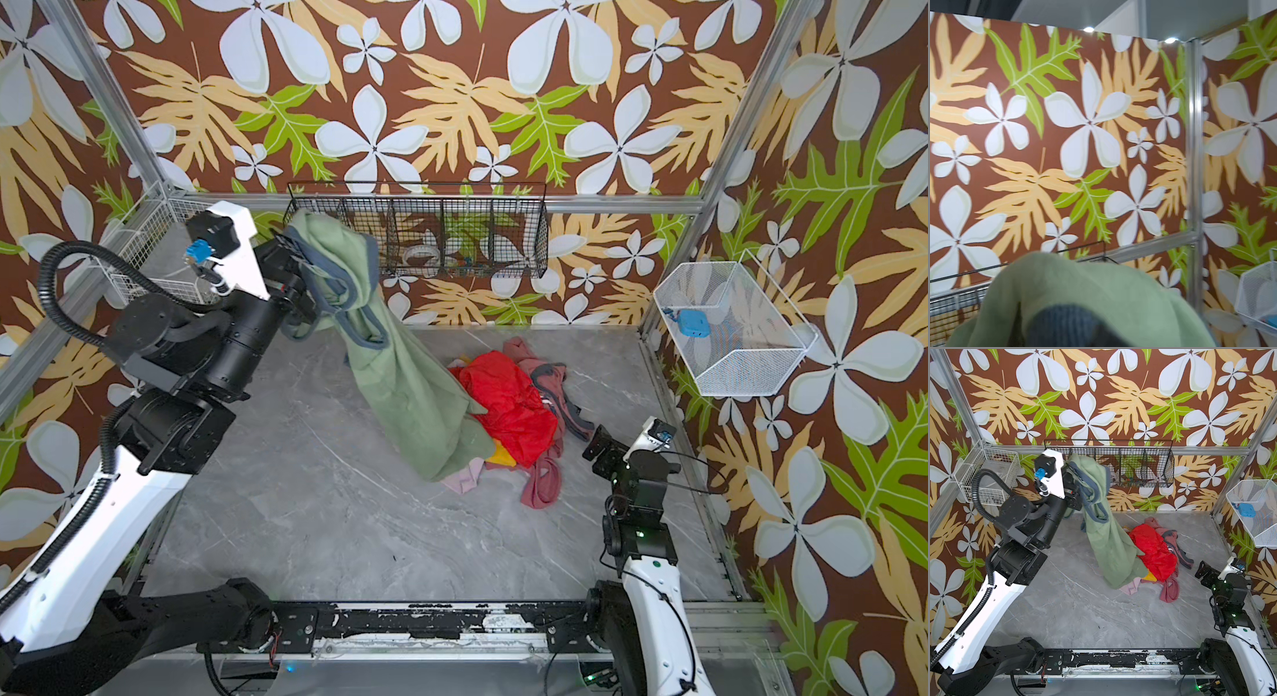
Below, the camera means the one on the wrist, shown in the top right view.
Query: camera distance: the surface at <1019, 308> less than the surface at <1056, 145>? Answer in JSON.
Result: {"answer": true}
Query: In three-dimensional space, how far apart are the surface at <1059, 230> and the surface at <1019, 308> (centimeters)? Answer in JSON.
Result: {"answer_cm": 55.4}
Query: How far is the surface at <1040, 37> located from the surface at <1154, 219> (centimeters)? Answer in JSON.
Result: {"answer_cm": 57.6}
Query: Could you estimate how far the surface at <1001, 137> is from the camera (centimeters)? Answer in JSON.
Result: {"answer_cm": 51.1}
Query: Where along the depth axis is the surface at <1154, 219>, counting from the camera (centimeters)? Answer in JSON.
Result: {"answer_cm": 82.0}
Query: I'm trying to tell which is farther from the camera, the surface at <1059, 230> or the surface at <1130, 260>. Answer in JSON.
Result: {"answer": "surface at <1130, 260>"}
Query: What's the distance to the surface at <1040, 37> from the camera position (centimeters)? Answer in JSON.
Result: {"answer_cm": 55.8}
